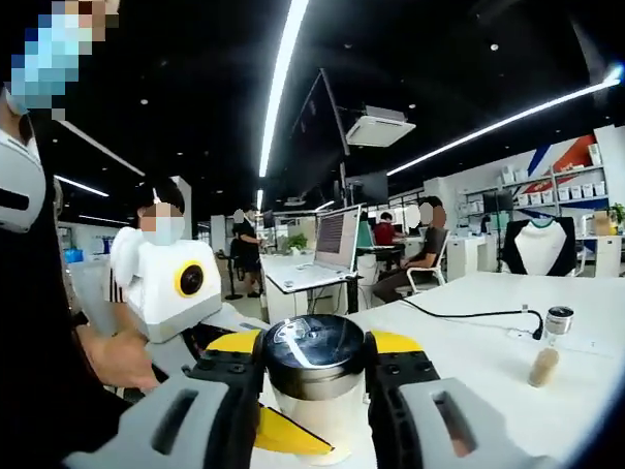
(1) I want the depth gap: how far behind the surface at x=271, y=146 is the surface at x=470, y=186?
Solution: The gap is 3.3 ft.
(2) need distance the surface at x=321, y=394 to the surface at x=383, y=175
Solution: It comes to 7.3 ft.
(3) the depth at the surface at x=321, y=394?
Solution: 0.3 ft from the camera.
(4) The surface at x=360, y=84 and the surface at x=232, y=121: which of them is farther from the lens?
Solution: The farther one is the surface at x=232, y=121.
(5) The surface at x=287, y=394 closer than the surface at x=383, y=175?
Solution: Yes.
(6) The surface at x=287, y=394 from the surface at x=271, y=146, distance?
Solution: I get 13.0 ft.
(7) Let me check the distance from the surface at x=470, y=186 to the surface at x=232, y=121.
Solution: Looks like 18.9 ft.
